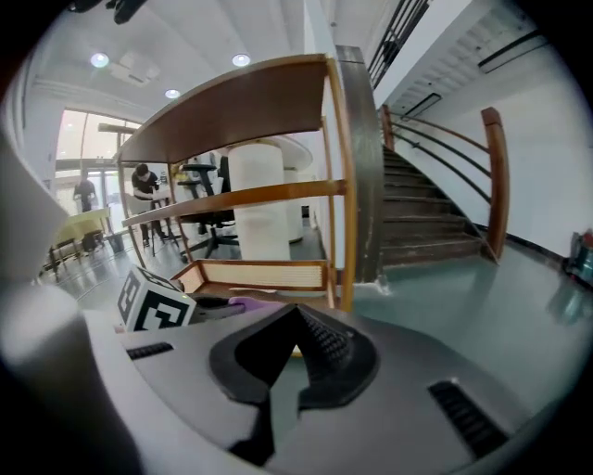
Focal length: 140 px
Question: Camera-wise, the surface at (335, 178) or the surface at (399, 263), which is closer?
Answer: surface at (335, 178)

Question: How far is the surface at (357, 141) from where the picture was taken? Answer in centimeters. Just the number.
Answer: 49.0

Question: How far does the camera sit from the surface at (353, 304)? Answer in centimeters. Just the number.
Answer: 52.5

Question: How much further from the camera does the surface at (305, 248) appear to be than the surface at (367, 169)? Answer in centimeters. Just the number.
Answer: 73.5

